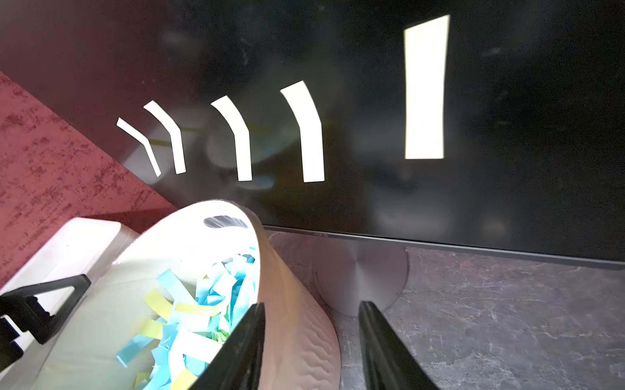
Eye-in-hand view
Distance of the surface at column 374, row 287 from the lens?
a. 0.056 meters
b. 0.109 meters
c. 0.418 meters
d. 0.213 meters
c
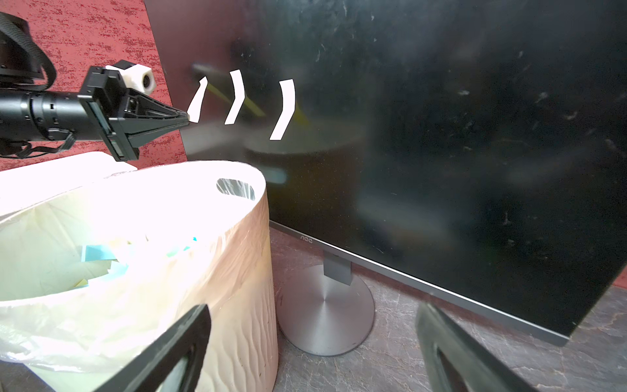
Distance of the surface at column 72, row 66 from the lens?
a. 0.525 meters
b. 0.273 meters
a
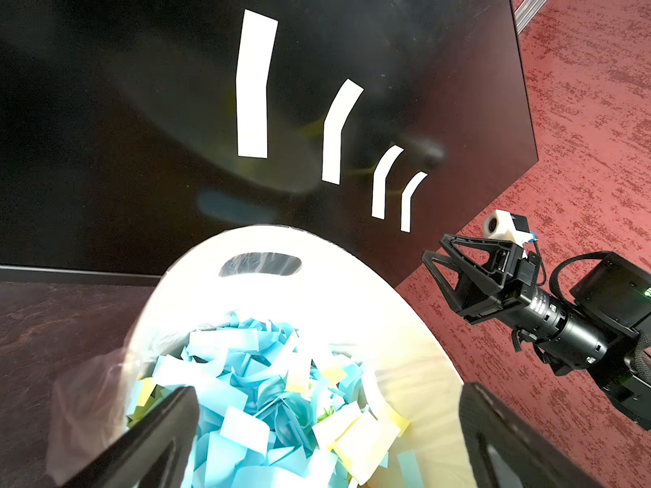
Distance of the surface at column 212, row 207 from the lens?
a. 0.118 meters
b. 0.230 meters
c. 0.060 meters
b
